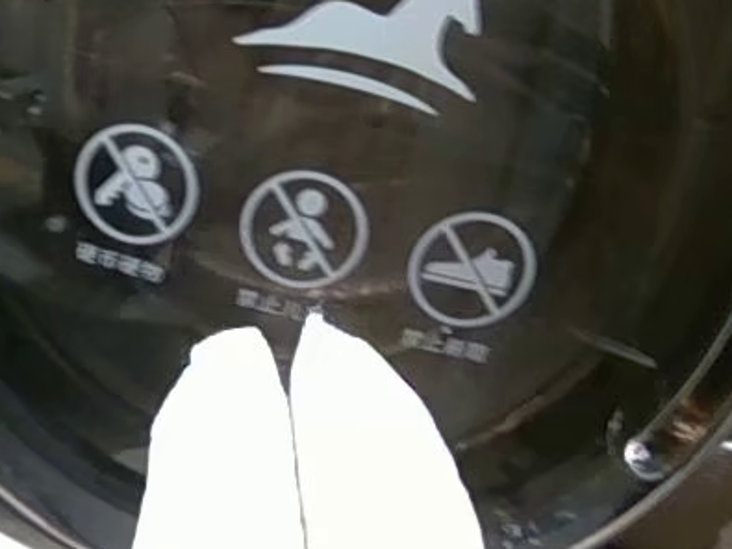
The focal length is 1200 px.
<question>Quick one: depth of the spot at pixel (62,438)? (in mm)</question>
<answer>I'd say 555 millimetres.</answer>
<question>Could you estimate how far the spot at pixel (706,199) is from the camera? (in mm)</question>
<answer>I'd estimate 527 millimetres.</answer>
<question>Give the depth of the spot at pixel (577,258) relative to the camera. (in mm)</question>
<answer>The camera is 531 millimetres from the spot at pixel (577,258).</answer>
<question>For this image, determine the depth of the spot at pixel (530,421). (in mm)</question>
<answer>That's 564 millimetres.</answer>
